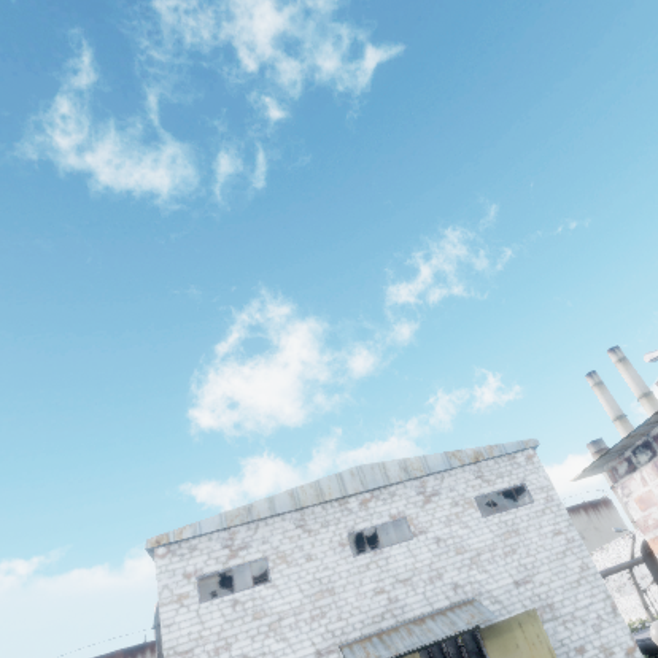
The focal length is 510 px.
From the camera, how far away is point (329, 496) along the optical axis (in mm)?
22930

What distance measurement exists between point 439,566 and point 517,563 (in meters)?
3.65

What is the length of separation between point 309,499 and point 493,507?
44.5 ft

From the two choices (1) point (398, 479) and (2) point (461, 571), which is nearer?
(2) point (461, 571)

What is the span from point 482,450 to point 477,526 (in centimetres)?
380

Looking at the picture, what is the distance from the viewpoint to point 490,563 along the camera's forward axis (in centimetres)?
2186

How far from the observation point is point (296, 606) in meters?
20.4

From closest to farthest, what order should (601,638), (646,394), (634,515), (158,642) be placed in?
1. (634,515)
2. (601,638)
3. (158,642)
4. (646,394)

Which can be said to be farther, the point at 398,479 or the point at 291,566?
the point at 398,479

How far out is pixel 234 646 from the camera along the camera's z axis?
19.4 metres

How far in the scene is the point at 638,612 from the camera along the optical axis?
50745 millimetres

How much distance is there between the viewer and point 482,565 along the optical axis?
21.8m

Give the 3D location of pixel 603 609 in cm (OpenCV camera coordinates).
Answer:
(1207, 1241, 2099)

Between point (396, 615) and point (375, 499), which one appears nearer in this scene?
point (396, 615)

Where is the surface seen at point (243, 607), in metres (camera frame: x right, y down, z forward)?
(-3.33, 11.24, 20.21)

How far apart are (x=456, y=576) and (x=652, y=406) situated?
2438 inches

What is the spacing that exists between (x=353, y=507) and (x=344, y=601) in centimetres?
392

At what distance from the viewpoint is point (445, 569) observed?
70.8ft

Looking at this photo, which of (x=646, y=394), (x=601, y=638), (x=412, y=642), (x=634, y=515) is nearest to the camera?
(x=634, y=515)

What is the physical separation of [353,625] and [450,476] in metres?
8.06

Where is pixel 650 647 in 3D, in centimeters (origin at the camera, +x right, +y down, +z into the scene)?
(1580, 1572, 2317)

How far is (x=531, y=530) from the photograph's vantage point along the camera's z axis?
22913 millimetres

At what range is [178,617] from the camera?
1988 cm
